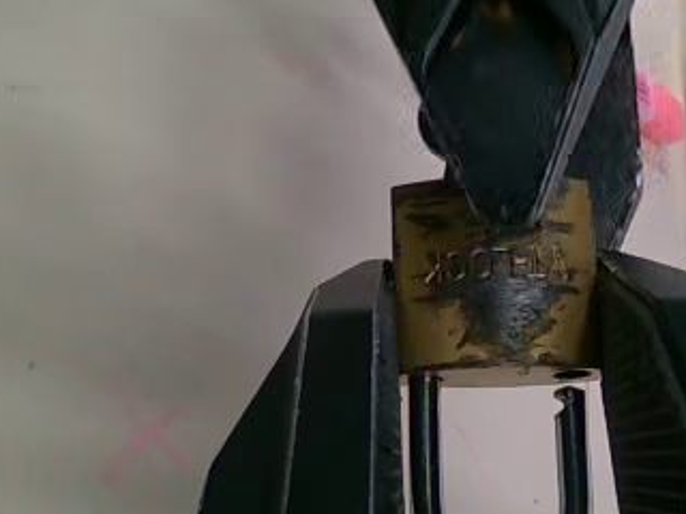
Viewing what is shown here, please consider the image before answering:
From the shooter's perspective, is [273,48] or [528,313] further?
[273,48]

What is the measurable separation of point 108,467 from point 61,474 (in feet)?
0.035

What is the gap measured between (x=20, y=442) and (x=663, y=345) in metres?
0.136

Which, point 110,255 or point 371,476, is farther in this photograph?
point 110,255

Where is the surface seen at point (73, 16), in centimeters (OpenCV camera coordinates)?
(-6.5, -5.8, 20.8)

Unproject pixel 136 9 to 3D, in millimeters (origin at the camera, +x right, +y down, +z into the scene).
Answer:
(-53, -64, 222)

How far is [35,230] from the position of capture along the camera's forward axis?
0.607ft

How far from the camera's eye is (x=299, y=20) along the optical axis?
271 mm

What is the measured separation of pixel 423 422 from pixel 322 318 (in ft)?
0.079

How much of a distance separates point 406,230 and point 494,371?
0.018 meters

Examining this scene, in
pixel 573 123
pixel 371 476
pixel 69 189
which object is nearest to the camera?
pixel 371 476

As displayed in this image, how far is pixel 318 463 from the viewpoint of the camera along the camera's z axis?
0.066 m

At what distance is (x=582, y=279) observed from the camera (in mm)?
92

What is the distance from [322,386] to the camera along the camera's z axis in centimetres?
7.3

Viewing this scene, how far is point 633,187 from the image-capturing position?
0.132 meters

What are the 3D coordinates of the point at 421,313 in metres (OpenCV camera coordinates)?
(0.009, 0.006, 0.092)

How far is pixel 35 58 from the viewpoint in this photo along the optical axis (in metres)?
0.197

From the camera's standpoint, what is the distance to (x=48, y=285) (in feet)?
0.602

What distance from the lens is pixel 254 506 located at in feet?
0.209

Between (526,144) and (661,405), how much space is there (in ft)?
0.102

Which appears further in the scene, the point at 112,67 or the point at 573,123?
the point at 112,67

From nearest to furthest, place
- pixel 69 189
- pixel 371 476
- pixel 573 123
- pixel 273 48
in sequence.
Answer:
pixel 371 476 < pixel 573 123 < pixel 69 189 < pixel 273 48
